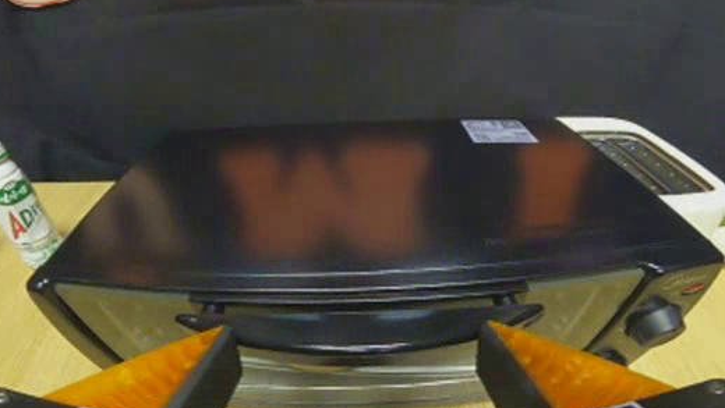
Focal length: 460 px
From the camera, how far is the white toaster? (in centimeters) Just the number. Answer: 37.7
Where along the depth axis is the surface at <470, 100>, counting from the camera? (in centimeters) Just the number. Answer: 72.7
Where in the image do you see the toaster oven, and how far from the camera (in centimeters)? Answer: <375, 244>, 21.2 cm
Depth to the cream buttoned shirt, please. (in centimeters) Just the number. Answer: Not in frame.
